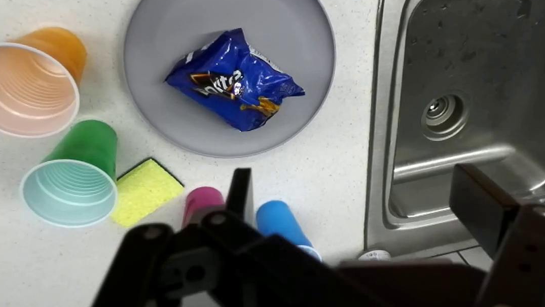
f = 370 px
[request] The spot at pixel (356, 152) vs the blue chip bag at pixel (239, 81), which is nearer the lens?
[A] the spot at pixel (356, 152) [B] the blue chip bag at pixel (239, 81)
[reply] B
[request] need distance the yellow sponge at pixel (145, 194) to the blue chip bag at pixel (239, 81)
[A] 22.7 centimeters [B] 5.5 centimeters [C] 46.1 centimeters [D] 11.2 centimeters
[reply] A
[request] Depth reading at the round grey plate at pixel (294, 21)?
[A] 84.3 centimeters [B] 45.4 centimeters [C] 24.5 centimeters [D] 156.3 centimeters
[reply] B
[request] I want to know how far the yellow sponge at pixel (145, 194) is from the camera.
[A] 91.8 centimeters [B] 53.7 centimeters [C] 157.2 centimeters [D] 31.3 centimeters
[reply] B
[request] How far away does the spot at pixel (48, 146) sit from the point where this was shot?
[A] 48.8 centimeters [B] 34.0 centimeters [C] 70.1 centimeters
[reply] A
